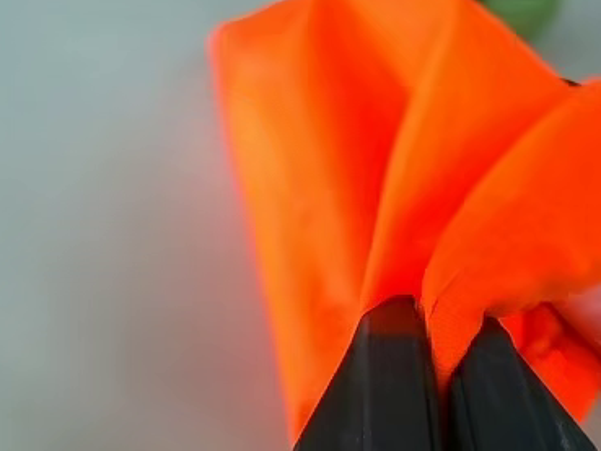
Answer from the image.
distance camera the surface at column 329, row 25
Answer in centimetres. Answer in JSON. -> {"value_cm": 16.1}
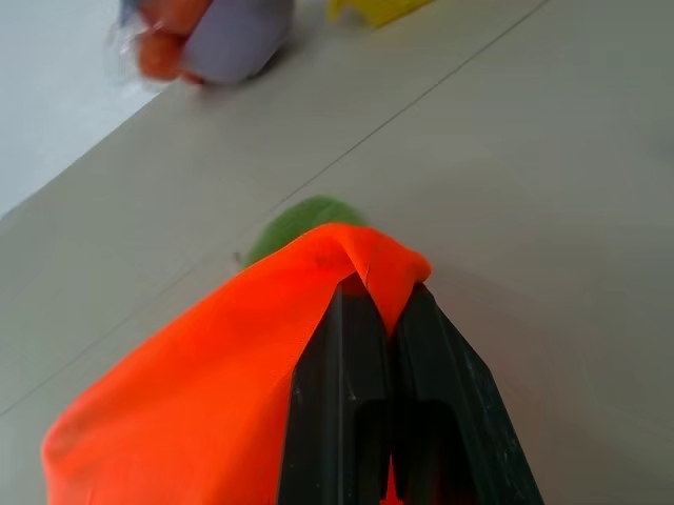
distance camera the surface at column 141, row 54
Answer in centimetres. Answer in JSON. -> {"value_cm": 34.7}
